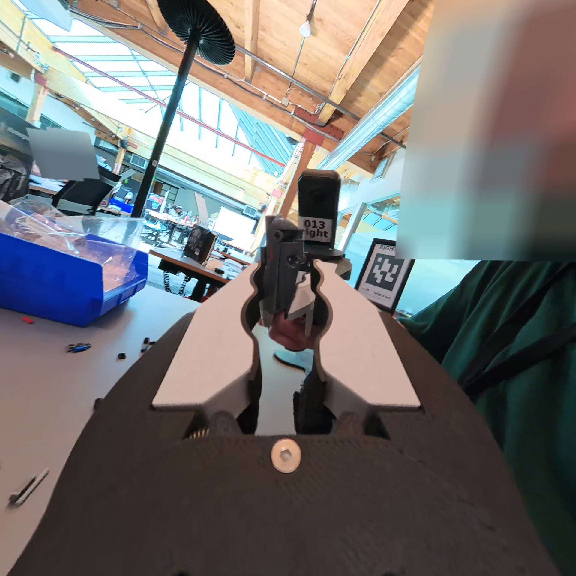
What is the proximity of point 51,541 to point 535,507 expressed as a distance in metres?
0.293

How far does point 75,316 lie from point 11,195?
374mm

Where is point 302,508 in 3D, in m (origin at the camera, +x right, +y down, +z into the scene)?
(0.003, 0.039, 0.042)

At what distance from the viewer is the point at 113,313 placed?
1.420ft

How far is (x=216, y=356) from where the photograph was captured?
0.247 feet

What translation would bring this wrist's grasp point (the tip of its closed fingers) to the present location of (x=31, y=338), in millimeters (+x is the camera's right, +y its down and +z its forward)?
(-310, 77, 141)

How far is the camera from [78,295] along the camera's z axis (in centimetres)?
33.6

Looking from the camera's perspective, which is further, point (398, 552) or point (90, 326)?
point (90, 326)

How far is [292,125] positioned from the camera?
3.915 metres

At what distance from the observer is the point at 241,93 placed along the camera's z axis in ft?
12.206

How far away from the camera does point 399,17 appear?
7.448ft

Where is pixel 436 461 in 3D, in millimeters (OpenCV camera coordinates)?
(32, 37, 52)

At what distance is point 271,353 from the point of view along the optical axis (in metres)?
0.547

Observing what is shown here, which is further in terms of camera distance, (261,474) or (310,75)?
(310,75)

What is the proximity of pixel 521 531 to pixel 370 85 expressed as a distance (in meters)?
4.183

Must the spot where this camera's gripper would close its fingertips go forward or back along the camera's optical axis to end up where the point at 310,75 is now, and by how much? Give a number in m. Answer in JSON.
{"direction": "forward", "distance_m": 3.267}

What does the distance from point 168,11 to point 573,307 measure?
1945 millimetres

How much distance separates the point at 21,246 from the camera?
12.00 inches

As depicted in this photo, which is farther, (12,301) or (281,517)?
(12,301)

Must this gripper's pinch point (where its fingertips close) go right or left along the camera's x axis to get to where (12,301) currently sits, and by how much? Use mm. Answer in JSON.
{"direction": "left", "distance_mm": 369}

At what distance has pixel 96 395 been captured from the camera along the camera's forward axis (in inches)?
9.92

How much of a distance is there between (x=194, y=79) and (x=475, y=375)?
16.004 feet

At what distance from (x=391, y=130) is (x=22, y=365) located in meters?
4.498

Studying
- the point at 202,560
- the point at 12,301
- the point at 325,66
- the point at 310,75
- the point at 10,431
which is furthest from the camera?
the point at 310,75

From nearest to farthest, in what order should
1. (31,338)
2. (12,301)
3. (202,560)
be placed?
1. (202,560)
2. (31,338)
3. (12,301)

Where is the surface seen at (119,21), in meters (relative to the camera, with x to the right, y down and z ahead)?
(-2.287, -3.625, 3.286)

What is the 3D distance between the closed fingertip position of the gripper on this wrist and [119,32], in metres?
5.288
